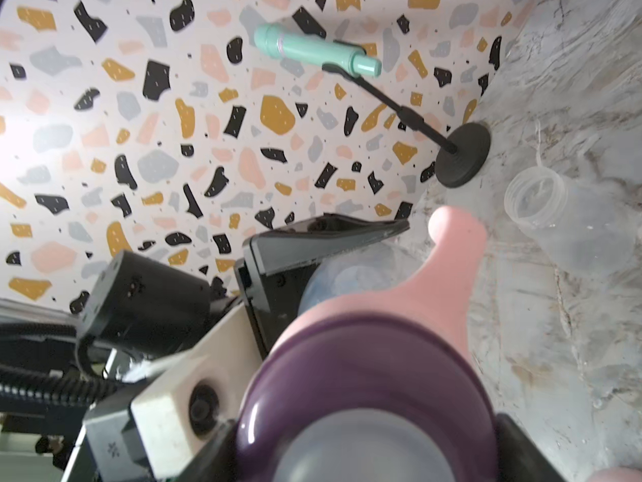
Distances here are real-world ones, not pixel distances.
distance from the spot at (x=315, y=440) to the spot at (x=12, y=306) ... 781 mm
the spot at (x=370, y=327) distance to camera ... 80 mm
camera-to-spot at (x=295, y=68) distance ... 596 mm
